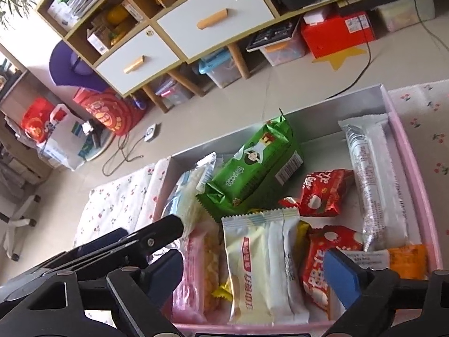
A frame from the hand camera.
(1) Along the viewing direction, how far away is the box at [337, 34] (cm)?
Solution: 83.5 centimetres.
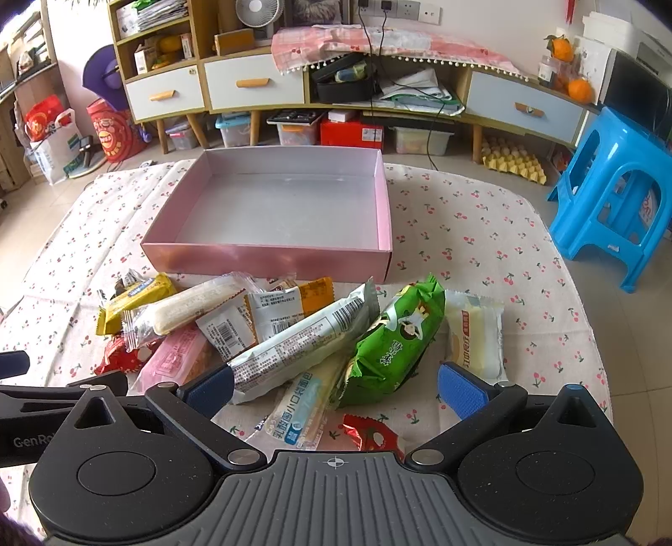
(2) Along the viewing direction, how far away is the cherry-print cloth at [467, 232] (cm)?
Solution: 35.4 centimetres.
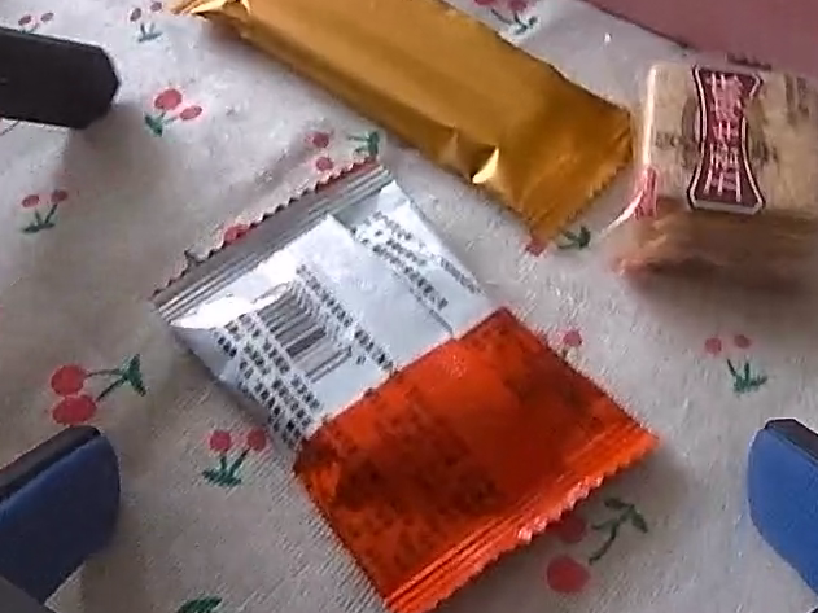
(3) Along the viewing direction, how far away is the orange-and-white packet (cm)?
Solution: 14.2 centimetres.
